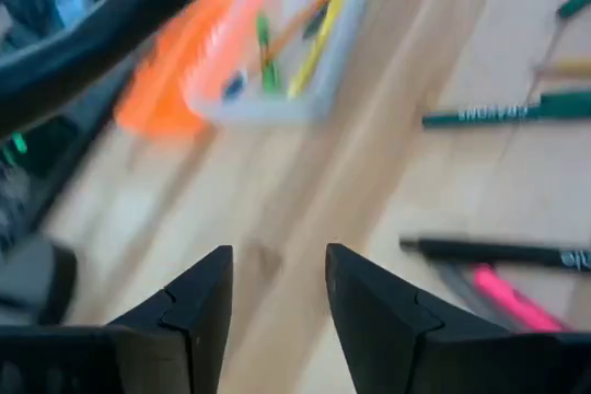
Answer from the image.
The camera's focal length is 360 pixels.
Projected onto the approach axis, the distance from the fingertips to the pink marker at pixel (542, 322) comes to 2 centimeters.
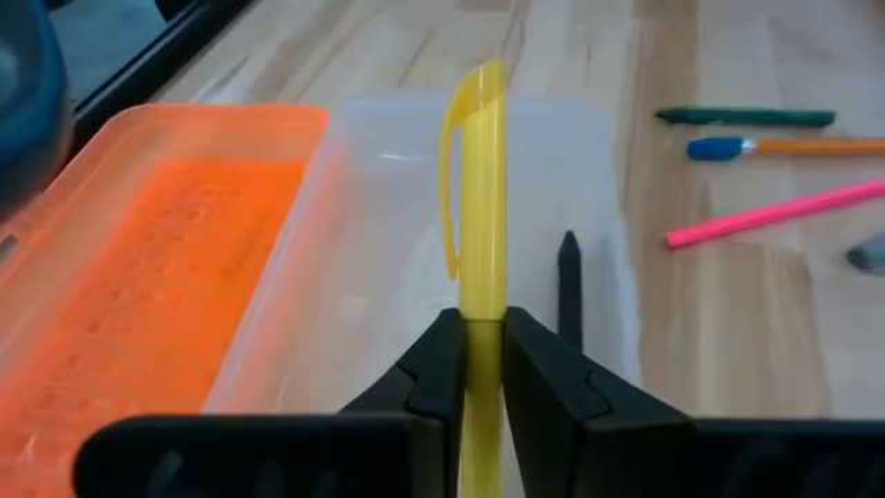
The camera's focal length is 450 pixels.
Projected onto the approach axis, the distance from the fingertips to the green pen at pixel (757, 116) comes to 16 centimeters.
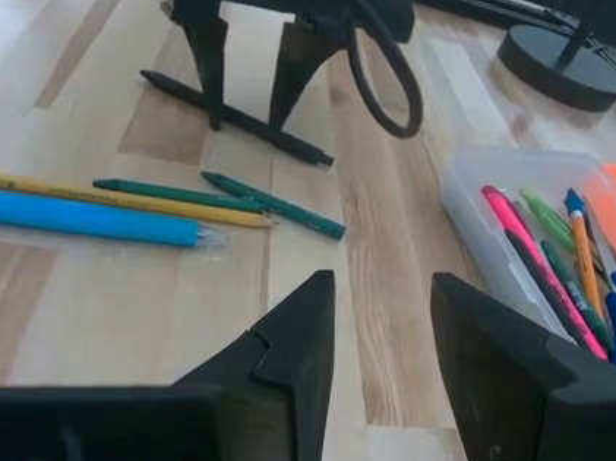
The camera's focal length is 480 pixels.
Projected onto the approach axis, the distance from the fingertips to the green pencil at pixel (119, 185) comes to 14 centimeters.
